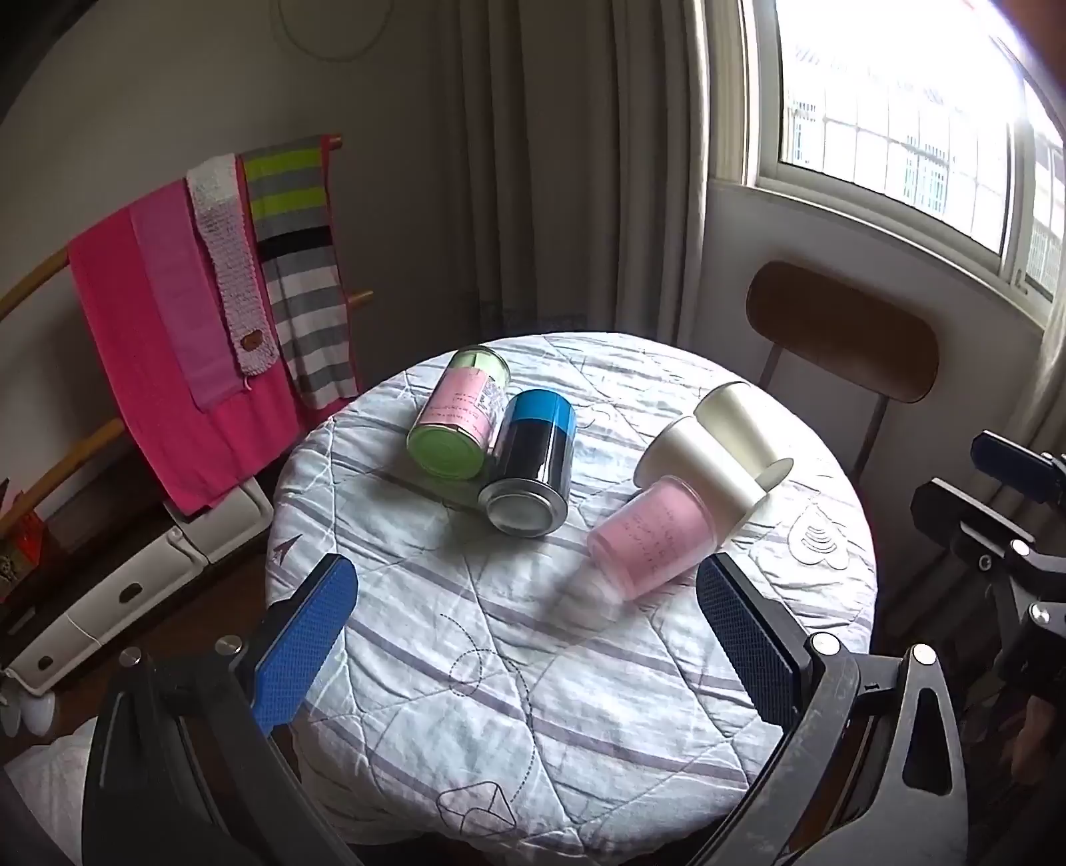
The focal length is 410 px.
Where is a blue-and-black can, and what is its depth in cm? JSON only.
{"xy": [533, 466], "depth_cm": 28.0}
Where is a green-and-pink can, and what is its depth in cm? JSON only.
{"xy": [460, 416], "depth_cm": 32.5}
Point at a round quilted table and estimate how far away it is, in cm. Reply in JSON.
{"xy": [506, 666], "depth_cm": 22.4}
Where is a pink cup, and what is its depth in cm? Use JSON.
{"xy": [649, 543], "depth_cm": 23.2}
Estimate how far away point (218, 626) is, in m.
0.864
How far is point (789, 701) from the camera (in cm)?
5.5
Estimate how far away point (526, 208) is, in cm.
104.2
